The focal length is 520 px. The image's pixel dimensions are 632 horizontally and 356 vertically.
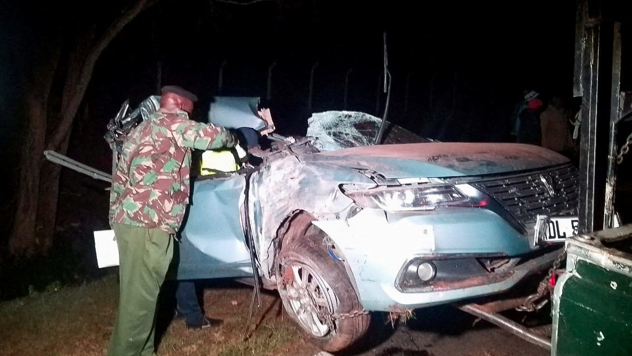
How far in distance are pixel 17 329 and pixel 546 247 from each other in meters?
3.92

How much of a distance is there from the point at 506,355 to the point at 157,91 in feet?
18.4

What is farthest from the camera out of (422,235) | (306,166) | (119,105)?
(119,105)

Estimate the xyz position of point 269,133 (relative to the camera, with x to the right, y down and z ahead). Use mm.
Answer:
(-370, -357, 4094)

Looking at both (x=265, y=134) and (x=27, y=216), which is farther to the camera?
(x=27, y=216)

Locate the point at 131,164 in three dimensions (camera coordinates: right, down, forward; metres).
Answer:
(-1.20, -0.09, 3.37)

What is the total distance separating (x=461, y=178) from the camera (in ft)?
9.77

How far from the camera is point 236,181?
144 inches

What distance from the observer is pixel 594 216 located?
2314 mm

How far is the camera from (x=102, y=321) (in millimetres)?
4191

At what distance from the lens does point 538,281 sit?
3.21 metres

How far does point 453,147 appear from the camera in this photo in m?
3.75

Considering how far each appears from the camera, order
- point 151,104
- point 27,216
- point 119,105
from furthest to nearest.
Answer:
1. point 119,105
2. point 27,216
3. point 151,104

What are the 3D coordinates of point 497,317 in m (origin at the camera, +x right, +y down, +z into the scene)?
(1.01, 0.78, 2.87)

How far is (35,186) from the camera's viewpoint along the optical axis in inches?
221

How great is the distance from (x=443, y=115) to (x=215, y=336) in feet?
31.9

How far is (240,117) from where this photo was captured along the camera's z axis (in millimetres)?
4109

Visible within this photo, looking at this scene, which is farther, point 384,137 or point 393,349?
point 384,137

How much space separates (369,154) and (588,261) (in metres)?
1.70

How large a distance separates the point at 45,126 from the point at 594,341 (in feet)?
17.8

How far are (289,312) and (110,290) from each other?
226 centimetres

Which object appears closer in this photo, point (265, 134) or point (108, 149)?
point (265, 134)

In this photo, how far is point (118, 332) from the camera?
341 cm
